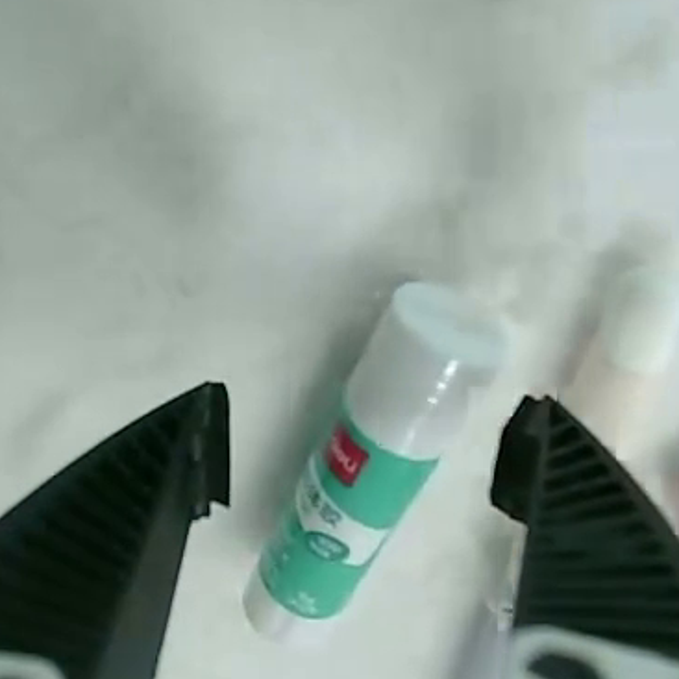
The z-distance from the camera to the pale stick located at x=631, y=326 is 15.0 centimetres.
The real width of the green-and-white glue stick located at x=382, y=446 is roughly 1.9 centimetres.
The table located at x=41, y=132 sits 14.3 centimetres from the camera.
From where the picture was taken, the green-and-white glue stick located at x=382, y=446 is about 14.6 centimetres away.
